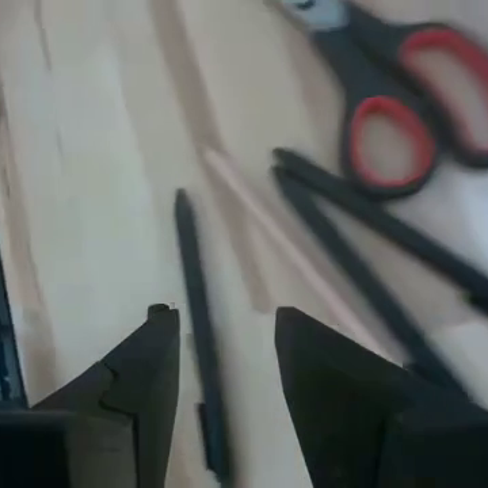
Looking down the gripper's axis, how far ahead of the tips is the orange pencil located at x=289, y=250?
3.8 inches

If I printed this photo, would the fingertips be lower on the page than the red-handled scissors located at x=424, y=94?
yes

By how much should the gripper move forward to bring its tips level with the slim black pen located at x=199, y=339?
3.3 inches

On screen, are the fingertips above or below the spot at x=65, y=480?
above

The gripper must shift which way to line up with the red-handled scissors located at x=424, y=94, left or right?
right

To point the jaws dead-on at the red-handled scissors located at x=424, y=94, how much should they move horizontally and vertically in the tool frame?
3.6 inches to the right; 2.0 inches up

